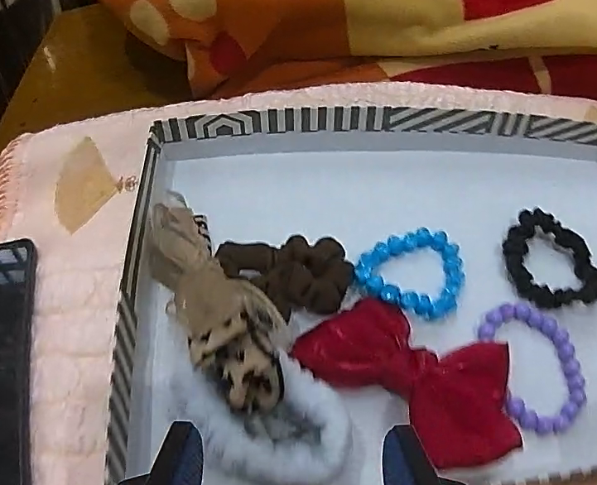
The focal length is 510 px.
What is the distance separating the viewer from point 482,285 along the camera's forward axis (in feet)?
0.883

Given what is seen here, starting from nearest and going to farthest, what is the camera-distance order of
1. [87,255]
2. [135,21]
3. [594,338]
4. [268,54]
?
[594,338], [87,255], [135,21], [268,54]

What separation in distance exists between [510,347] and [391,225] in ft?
0.319

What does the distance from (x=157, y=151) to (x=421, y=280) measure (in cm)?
17.5

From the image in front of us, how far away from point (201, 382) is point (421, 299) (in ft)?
0.391

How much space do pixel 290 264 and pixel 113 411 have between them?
0.109 m

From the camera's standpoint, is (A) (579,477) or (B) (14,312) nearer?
(A) (579,477)

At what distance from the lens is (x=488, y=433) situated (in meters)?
0.187

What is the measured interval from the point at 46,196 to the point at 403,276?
0.755ft

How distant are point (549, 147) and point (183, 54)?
26.3 centimetres

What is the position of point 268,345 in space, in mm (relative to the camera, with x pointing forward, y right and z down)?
(178, -11, 36)

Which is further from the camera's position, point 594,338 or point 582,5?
point 582,5

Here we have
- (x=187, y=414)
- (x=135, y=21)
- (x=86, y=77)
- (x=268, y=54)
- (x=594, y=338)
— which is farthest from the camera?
(x=86, y=77)

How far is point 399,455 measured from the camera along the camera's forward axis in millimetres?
100

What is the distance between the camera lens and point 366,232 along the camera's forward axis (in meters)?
0.291

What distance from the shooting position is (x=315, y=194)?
1.014 ft

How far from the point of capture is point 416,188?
31.3cm

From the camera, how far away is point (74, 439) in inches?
8.51

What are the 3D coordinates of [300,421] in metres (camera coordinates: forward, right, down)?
(0.187, 0.001, 0.068)

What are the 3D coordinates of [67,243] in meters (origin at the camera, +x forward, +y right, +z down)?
(0.289, -0.140, -0.003)

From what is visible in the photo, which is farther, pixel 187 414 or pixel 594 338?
pixel 594 338

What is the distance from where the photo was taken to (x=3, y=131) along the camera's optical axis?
379mm

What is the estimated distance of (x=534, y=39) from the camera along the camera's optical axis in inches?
13.18
